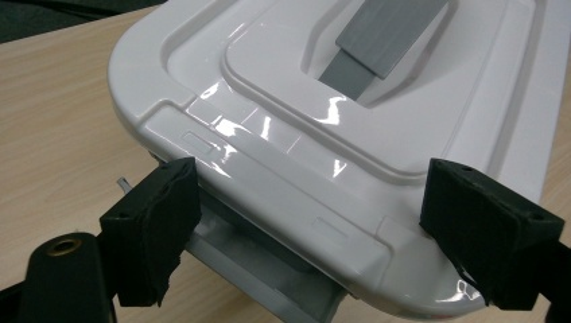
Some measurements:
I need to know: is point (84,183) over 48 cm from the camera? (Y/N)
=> N
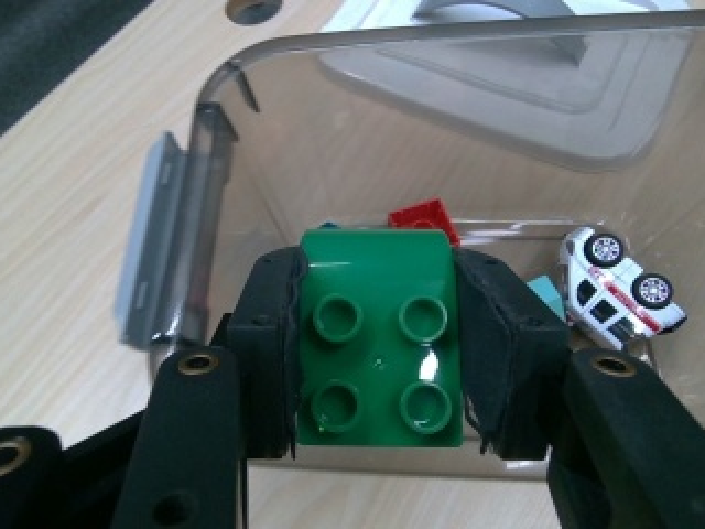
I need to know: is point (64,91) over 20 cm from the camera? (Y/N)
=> Y
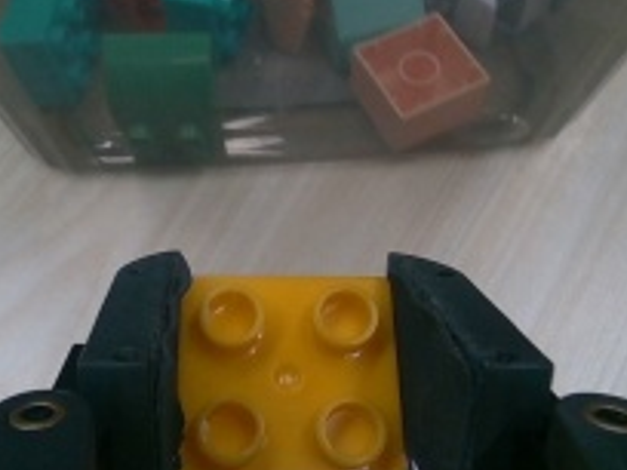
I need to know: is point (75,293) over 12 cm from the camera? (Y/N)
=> Y
